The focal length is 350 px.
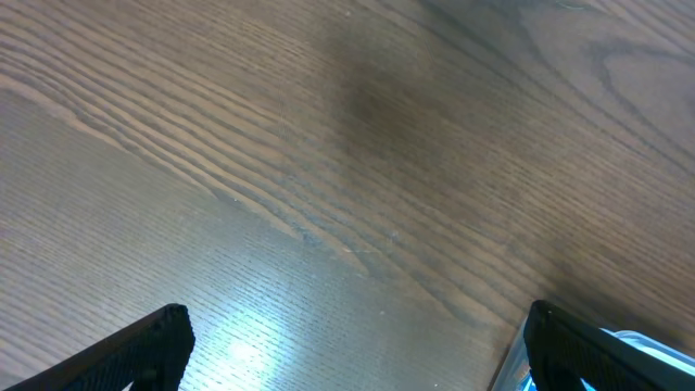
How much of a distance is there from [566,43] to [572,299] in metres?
0.215

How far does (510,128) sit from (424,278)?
0.144 meters

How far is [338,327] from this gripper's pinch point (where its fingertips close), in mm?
200

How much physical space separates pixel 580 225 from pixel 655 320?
10.0 centimetres

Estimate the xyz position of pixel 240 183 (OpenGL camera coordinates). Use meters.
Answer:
(-0.088, 0.011, -0.284)

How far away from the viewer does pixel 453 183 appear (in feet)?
0.951

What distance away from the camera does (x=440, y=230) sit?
0.288m

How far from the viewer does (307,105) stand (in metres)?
0.289

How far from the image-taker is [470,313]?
28.6cm

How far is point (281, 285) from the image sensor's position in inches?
11.09

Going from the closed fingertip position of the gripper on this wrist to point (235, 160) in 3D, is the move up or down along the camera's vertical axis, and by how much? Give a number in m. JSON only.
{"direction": "up", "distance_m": 0.063}

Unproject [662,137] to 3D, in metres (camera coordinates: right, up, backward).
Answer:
(0.266, 0.050, -0.296)

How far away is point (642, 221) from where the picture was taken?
0.293m

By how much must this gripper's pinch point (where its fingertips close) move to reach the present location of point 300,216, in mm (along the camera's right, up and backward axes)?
(-39, 17, -189)

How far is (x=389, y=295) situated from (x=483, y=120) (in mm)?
165

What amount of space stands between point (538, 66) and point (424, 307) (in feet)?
0.732

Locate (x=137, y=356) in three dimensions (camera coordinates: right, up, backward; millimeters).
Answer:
(-47, -36, -77)

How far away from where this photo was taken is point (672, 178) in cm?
29.5

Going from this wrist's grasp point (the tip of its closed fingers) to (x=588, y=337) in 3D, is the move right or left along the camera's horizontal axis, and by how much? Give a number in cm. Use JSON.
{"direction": "right", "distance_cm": 4.9}

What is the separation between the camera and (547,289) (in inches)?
11.35

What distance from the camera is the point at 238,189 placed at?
11.19 inches

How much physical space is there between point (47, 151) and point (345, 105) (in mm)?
243
